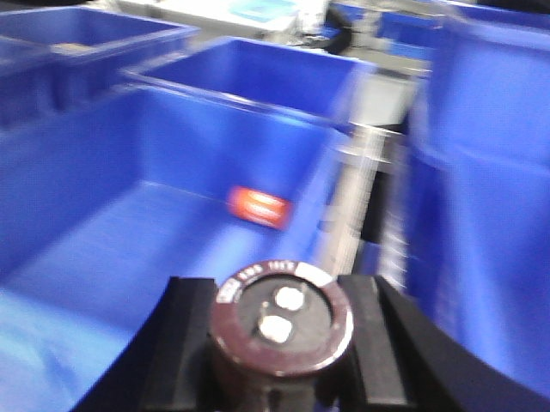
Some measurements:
Which is closer: the spot at pixel (183,93), the cylindrical capacitor at (283,322)? Answer: the cylindrical capacitor at (283,322)
Looking at this photo, would you say the blue bin at (113,233) is nearer to the camera than the spot at pixel (369,301)? True or false? Answer: false
If I'm looking through this camera, how far away is the spot at pixel (521,378) in cm? Answer: about 45.7 centimeters
Would you say the spot at pixel (157,309) lies more than 17 centimeters from where the camera is? True or false? Answer: false
At what distance from the camera does the spot at pixel (220,65) appear in cm? Answer: about 94.7 centimeters
The spot at pixel (229,342) vs the spot at pixel (409,280): is the first one farther from the camera? True or false? Answer: false
